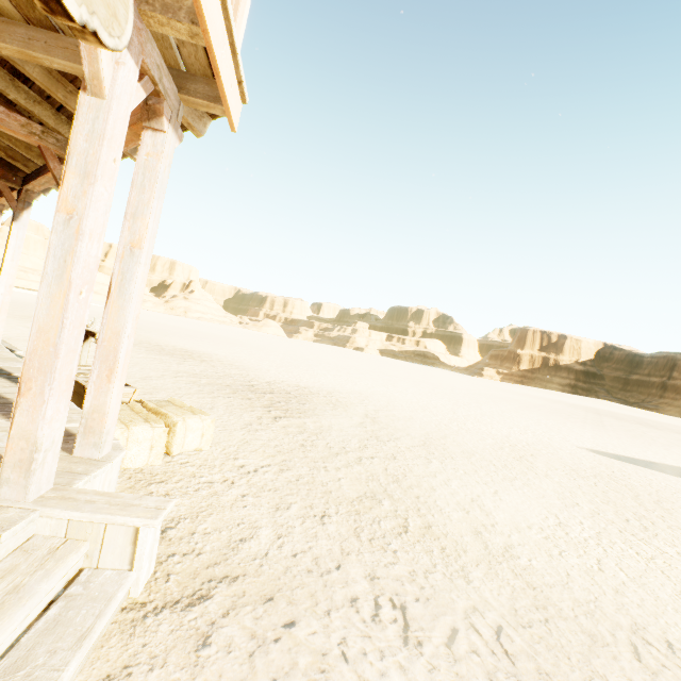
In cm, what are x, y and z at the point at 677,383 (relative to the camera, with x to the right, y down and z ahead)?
(6849, 876, 6925)

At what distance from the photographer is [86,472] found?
227 cm

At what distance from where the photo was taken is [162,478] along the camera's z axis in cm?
329

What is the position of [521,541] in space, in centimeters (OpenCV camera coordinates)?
(185, 204, 347)

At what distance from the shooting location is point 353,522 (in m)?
3.16

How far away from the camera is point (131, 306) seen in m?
2.52

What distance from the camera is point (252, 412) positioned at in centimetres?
653

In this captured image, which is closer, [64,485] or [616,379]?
[64,485]

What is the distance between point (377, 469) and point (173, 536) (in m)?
2.86

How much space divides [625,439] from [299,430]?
51.2 ft

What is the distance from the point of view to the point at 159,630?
5.66 ft

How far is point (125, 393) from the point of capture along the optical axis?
4453mm

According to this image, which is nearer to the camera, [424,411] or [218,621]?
[218,621]

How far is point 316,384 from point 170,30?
11.0 metres

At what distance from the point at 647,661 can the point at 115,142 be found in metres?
4.56

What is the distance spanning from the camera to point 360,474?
443cm

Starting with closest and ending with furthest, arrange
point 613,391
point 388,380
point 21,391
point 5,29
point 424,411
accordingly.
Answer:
point 21,391 → point 5,29 → point 424,411 → point 388,380 → point 613,391

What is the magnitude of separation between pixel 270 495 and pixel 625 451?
41.8 ft

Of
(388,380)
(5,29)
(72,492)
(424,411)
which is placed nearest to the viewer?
(72,492)

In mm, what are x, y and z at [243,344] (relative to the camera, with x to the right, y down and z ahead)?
(-8426, 322, 29469)

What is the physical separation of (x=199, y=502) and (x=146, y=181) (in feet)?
8.69

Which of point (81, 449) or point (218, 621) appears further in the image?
point (81, 449)

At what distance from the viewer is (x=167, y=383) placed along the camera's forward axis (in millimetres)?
7578
